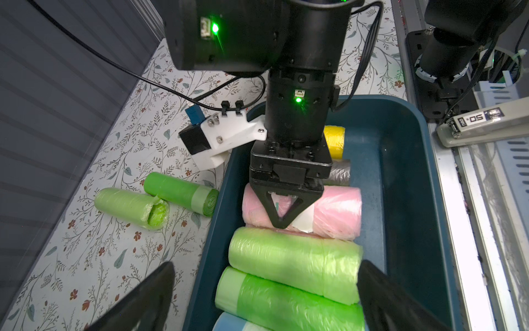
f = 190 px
nearer to end effector the pink roll at pixel column 337, row 223 vs the dark teal storage box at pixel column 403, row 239: The pink roll.
tool tip to the green roll at pixel column 315, row 264: 10.1 cm.
